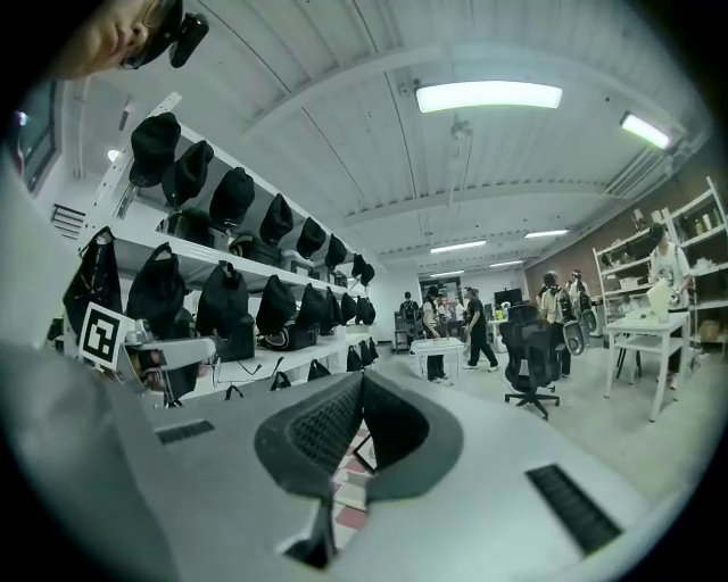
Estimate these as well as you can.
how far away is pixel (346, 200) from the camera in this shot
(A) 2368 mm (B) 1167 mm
A
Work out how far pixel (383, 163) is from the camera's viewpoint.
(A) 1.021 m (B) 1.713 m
B
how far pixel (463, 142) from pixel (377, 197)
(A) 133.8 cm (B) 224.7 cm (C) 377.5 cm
A
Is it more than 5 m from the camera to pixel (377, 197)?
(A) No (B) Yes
A
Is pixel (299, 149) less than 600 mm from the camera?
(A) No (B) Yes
A
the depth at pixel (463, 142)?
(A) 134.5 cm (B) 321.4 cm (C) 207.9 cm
A
